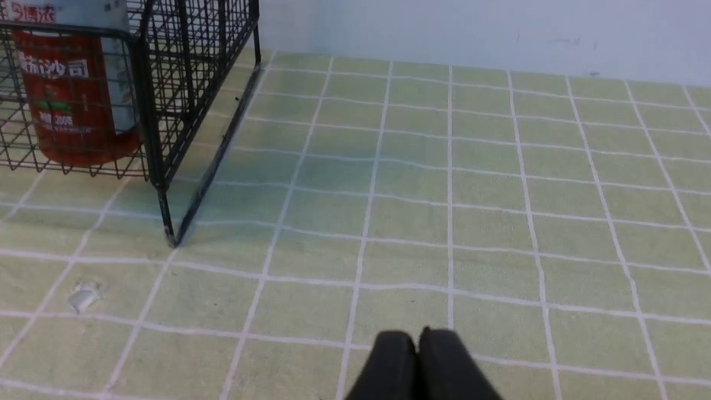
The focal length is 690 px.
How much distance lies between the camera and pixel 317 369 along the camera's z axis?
31.8cm

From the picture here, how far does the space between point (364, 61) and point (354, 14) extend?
1.51 inches

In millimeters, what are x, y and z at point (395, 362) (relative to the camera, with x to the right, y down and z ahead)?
(6, 24, 100)

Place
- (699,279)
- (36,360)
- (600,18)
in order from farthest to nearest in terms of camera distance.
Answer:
(600,18), (699,279), (36,360)

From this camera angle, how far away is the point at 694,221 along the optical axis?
41.1 cm

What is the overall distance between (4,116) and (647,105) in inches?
18.27

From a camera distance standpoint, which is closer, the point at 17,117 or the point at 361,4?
the point at 17,117

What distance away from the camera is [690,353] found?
1.075ft

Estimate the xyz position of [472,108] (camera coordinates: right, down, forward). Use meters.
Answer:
(0.088, -0.069, 0.516)

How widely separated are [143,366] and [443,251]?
6.54 inches

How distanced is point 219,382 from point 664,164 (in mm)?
328

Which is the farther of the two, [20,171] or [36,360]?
[20,171]

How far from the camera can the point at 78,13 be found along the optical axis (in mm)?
310

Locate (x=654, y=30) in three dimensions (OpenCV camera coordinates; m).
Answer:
(0.237, -0.135, 0.537)

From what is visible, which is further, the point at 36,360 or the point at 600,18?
the point at 600,18

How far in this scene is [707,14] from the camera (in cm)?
52.4

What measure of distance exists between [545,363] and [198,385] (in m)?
0.16

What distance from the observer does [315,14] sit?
56.3 cm

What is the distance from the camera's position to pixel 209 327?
13.26 inches

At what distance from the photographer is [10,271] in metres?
0.36

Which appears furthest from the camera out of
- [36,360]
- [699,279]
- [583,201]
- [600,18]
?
[600,18]

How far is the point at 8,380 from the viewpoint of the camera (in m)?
0.31

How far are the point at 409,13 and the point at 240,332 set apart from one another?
32.0cm
